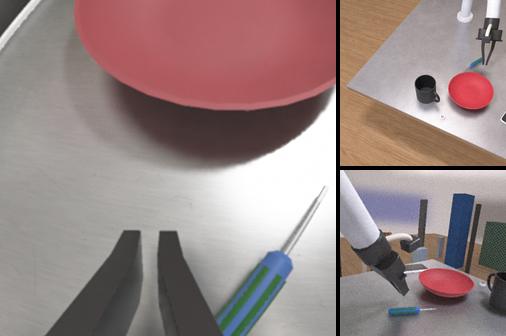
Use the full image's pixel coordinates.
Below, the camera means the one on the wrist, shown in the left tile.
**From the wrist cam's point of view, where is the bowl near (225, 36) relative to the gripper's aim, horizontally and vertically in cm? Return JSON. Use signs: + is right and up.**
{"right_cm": 4.2, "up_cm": 9.3}

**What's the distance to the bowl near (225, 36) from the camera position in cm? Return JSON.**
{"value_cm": 19.3}

